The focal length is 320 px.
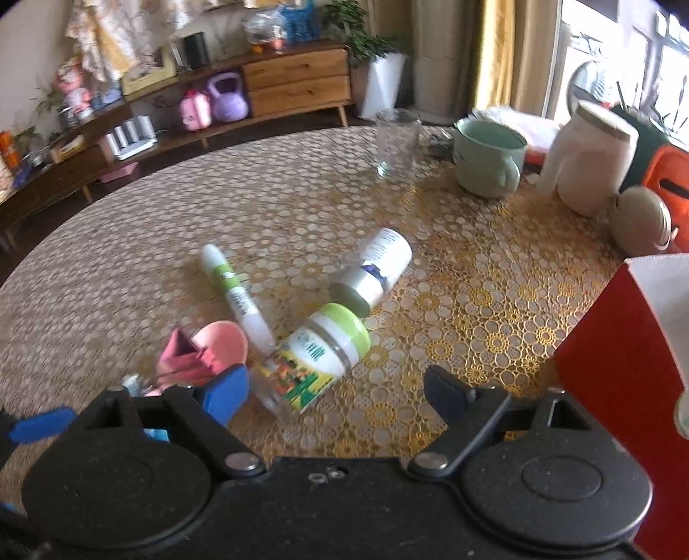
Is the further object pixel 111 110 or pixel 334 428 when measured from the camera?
pixel 111 110

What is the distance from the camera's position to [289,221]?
13.33 inches

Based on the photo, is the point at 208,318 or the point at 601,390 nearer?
the point at 601,390

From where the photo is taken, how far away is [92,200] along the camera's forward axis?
141.3 cm

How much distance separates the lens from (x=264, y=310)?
267 millimetres

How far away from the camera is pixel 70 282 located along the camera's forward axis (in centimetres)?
31.9

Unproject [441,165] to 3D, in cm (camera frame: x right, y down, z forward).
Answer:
(13.8, -17.3, 39.2)

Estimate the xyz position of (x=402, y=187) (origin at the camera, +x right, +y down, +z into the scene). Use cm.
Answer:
(7.7, -12.7, 36.3)

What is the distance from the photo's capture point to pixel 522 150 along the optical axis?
278 mm

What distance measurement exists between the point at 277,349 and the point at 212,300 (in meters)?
0.114

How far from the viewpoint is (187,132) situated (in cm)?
140.0

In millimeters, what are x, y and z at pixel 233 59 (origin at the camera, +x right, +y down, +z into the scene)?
(-546, -1216, 1270)

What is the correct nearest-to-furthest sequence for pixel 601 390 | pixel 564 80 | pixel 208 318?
pixel 601 390
pixel 208 318
pixel 564 80

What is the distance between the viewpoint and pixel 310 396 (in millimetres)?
188

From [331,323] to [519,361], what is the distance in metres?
0.149

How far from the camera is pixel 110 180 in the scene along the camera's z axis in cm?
147.7

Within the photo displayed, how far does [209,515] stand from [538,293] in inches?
11.73

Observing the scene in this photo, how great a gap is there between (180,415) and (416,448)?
0.164m

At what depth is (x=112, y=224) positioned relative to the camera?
1.263 feet

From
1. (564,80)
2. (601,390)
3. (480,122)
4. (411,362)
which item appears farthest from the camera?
(564,80)

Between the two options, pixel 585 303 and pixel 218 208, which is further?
pixel 218 208

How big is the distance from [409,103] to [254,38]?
0.969 m

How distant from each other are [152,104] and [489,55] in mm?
1768
